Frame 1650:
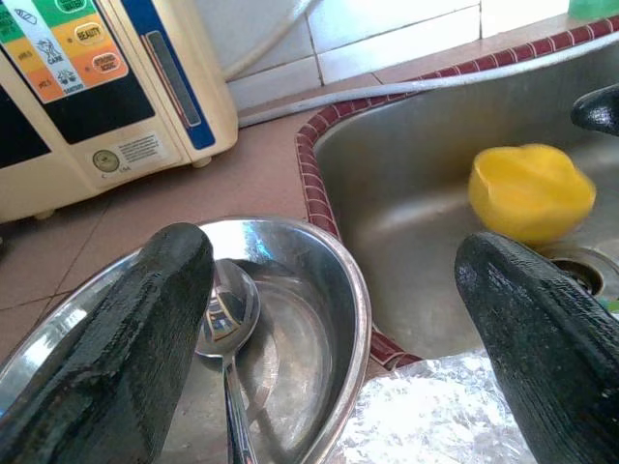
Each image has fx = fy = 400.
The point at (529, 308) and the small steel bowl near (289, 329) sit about 5.3 in from each other.
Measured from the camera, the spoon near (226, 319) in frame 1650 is 7.6 in away.
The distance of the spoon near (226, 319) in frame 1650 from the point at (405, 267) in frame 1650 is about 9.9 in.
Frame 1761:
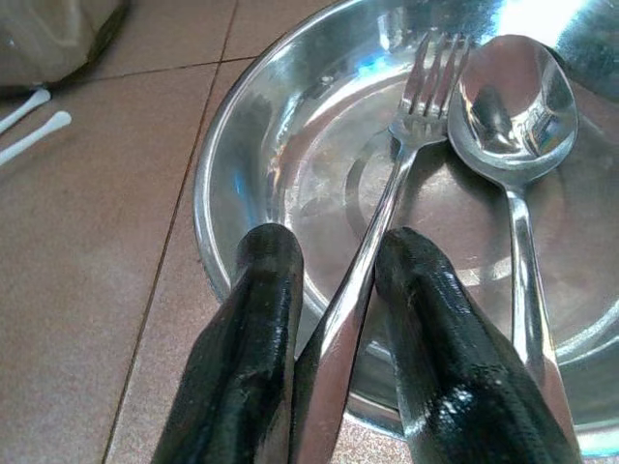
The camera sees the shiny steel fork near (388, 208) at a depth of 5.3 in.
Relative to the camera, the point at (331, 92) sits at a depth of 7.1 in.
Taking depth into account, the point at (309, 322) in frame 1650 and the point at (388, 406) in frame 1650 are 3.0 in apart.
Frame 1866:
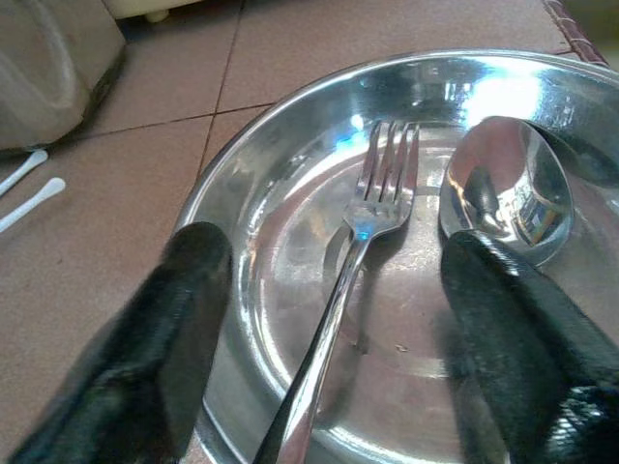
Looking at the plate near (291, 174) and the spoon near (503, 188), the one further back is the plate.
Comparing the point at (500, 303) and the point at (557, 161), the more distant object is the point at (557, 161).
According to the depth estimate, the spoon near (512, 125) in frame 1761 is 5.4 in from the camera.
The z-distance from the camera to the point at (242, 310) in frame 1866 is 5.3 in.
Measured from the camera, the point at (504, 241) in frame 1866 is 4.7 in away.
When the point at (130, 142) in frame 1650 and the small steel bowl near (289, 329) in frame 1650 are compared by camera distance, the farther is the point at (130, 142) in frame 1650.
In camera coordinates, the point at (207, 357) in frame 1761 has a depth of 2.5 in.
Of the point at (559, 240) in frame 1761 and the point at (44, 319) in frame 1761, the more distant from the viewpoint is the point at (44, 319) in frame 1761.
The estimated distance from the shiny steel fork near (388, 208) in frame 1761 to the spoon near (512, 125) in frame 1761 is 2.1 in.
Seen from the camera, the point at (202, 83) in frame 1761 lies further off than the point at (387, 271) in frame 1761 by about 5.0 in.
